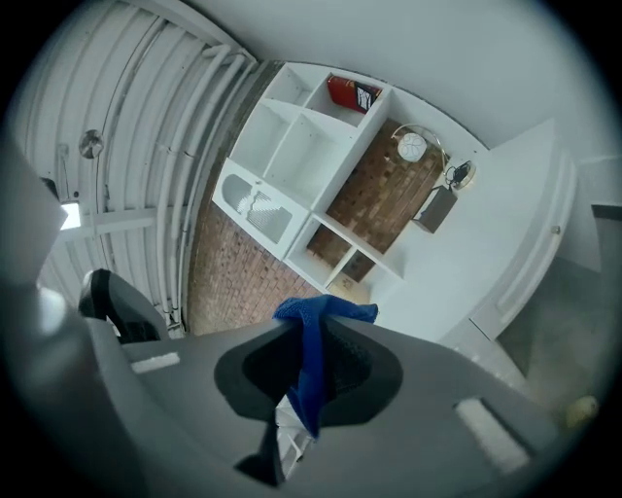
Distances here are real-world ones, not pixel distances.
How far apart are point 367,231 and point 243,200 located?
75.4cm

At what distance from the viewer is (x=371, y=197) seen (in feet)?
2.686

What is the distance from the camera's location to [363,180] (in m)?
0.813

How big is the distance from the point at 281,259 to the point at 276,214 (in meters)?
0.228

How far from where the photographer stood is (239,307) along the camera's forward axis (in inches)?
57.05

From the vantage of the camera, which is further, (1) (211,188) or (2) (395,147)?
(1) (211,188)

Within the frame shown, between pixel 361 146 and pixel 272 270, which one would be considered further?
pixel 272 270

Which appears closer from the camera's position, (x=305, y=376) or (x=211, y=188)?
(x=305, y=376)

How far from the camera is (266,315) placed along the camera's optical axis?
1318 millimetres

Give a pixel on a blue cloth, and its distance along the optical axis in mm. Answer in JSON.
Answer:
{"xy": [313, 365], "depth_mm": 93}

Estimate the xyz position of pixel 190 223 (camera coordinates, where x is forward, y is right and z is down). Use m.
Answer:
(1.432, -1.429, -0.263)

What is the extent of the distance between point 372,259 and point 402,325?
30.2 centimetres

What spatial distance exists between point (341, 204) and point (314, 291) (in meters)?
0.651

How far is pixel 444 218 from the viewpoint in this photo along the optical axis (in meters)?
0.511

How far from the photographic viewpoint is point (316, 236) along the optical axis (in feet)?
3.227

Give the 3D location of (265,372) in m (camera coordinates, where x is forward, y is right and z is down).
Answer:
(0.064, -0.025, 0.070)

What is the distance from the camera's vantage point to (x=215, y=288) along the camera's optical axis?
1557 mm

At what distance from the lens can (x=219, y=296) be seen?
1.559 metres
